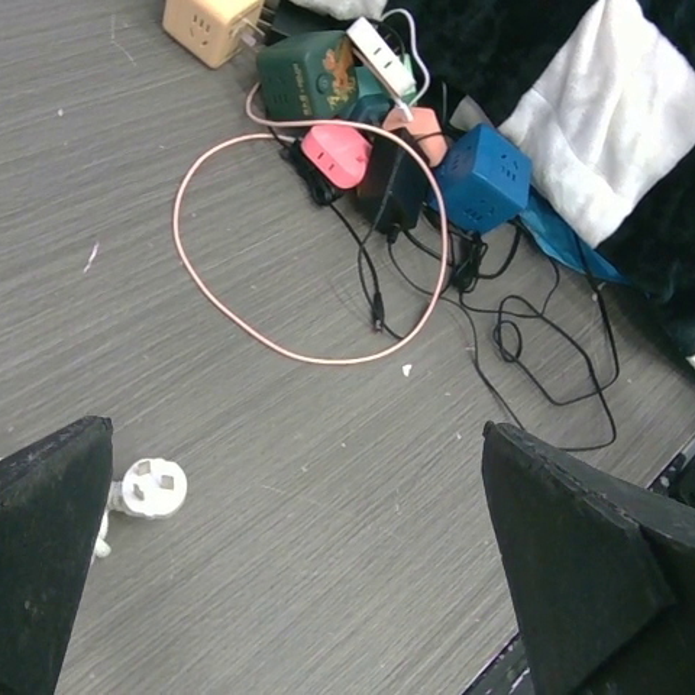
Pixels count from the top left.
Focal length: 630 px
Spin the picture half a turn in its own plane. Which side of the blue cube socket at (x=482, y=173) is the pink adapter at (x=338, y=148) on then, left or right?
Right.
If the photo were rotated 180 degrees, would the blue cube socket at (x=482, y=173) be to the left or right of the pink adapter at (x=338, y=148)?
Left.
